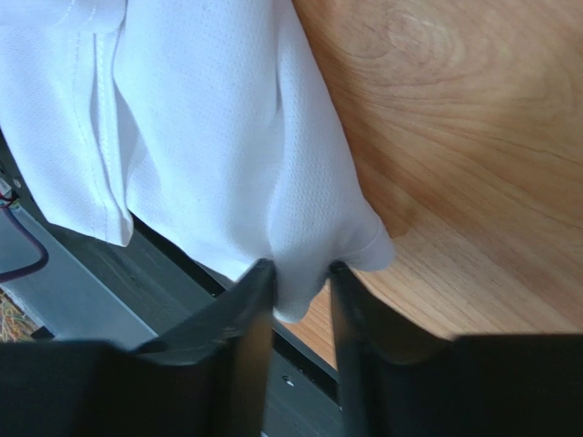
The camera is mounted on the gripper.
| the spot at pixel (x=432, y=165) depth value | 12.3 centimetres |
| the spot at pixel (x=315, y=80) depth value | 12.2 centimetres |
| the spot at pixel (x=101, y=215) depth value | 20.0 centimetres |
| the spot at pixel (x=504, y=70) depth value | 9.8 centimetres |
